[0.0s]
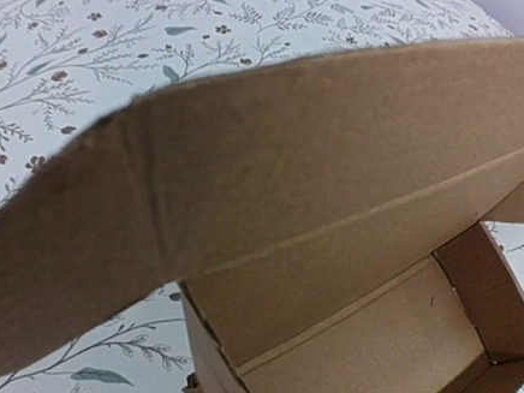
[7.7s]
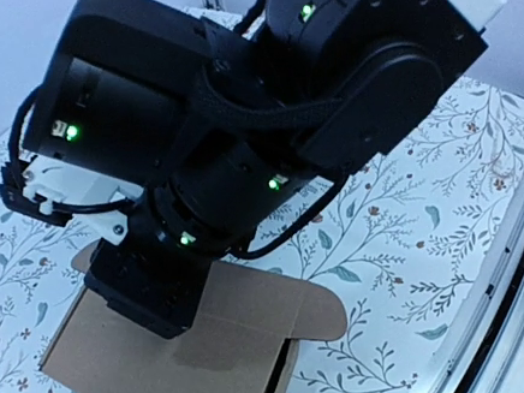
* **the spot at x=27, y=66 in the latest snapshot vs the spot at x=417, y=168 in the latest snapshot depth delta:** 191 mm
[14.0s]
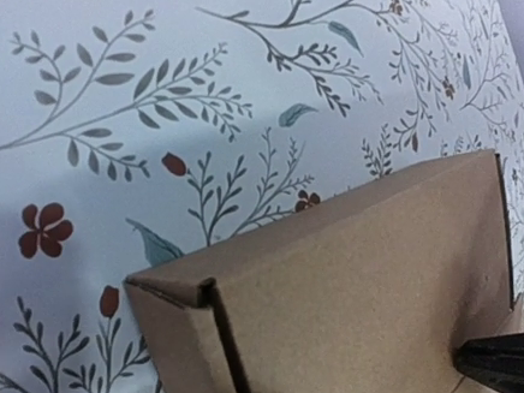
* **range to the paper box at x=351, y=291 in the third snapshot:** 109 mm
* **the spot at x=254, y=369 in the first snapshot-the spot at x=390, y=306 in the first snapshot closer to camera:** the spot at x=254, y=369 in the first snapshot
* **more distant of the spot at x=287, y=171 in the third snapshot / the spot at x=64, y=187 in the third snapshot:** the spot at x=287, y=171 in the third snapshot
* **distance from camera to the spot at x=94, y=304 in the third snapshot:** 113 mm
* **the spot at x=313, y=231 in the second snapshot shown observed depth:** 383 mm
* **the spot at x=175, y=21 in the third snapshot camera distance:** 139 mm
